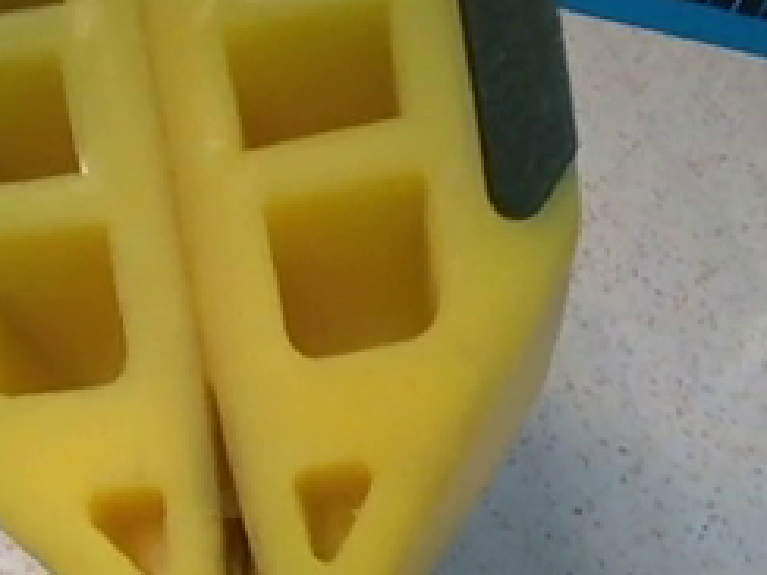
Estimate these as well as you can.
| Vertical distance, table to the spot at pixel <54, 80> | 215 mm |
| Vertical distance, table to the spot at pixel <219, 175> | 215 mm |
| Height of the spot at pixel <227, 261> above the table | 211 mm |
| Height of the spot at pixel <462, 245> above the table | 216 mm |
